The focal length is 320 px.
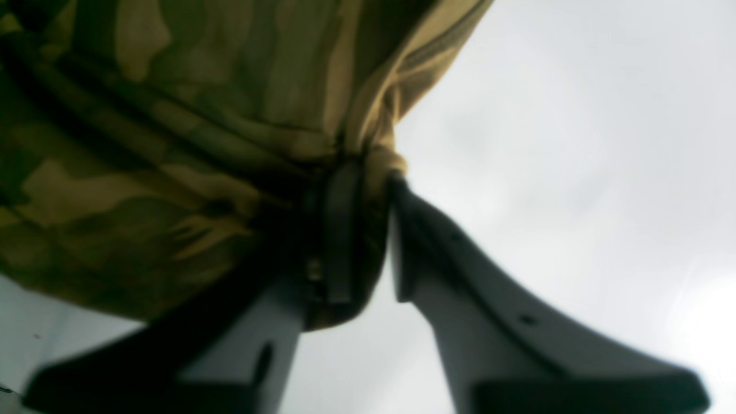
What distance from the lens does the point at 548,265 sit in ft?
0.708

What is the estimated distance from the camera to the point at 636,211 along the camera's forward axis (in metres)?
0.221

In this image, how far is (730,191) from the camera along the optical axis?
9.12 inches

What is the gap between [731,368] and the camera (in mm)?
269

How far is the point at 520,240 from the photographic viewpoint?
208 mm
